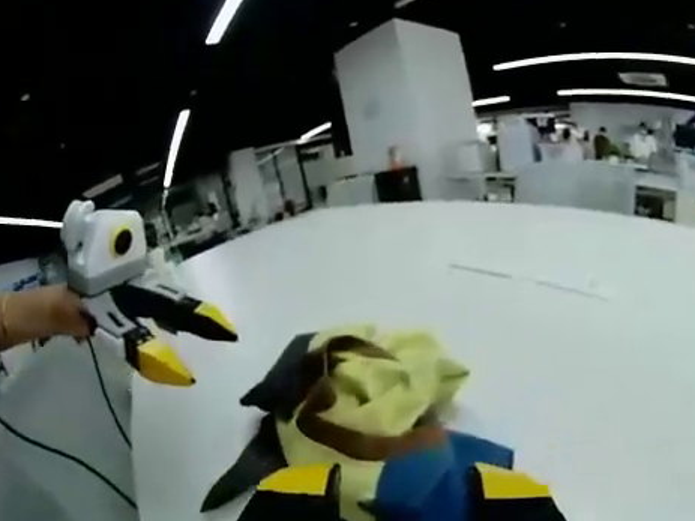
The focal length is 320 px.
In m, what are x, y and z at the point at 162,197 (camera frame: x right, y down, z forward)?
(-3.282, -1.243, 4.915)

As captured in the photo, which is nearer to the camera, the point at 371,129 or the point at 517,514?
the point at 517,514

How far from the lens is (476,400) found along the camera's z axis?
229 millimetres

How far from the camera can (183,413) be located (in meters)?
0.313

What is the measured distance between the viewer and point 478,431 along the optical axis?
0.646ft

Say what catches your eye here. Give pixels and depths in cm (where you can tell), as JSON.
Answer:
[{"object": "table", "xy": [680, 368]}, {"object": "garment", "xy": [377, 391], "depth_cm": 19.9}]

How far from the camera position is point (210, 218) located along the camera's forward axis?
17.293 feet

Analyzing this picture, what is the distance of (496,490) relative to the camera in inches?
2.61

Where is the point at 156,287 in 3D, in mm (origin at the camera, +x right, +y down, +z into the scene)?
(-179, 16, 259)

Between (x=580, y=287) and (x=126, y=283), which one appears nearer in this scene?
(x=126, y=283)

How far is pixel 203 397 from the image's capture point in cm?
33.7

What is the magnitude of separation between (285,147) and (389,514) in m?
6.258

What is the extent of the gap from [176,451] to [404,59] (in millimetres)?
3186

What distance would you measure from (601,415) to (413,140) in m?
2.935

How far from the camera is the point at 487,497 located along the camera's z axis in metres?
0.064

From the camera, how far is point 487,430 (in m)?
0.196

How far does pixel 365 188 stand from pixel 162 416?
1.620 meters

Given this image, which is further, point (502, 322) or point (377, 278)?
point (377, 278)
